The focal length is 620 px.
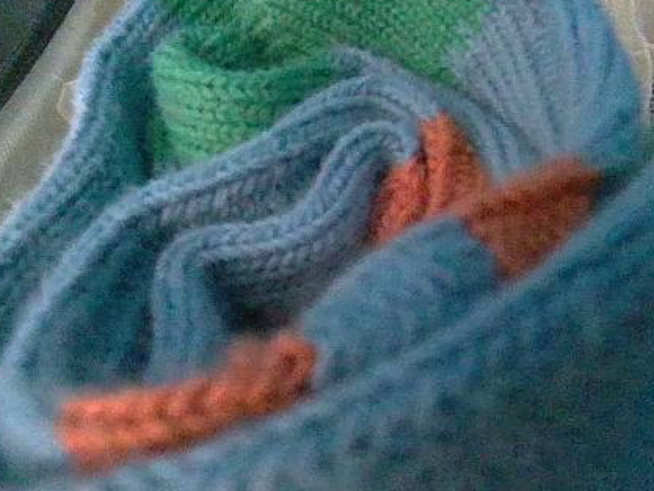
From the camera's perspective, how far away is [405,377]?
0.050 metres

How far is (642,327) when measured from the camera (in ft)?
0.180

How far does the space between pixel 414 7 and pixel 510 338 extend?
0.055 m

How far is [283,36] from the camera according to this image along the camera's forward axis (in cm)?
9.1

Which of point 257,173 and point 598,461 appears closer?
point 598,461

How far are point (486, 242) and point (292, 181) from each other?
0.030 meters

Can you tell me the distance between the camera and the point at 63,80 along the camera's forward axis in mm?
211

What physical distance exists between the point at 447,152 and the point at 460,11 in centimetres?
2.2

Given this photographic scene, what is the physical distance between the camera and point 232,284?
0.250ft

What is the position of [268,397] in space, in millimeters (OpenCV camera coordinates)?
(-5, 13, 53)

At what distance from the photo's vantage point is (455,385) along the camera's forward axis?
49mm

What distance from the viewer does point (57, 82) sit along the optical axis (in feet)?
0.690

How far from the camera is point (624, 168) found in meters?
0.062

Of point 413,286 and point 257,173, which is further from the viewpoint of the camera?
point 257,173

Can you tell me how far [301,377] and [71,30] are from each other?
20.2 cm

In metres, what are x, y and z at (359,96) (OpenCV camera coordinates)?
(0.005, -0.020, 0.084)

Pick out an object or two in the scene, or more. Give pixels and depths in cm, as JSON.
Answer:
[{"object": "rolled teal-green sock", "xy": [348, 349], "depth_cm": 5.4}]

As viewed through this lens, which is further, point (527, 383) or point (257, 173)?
point (257, 173)
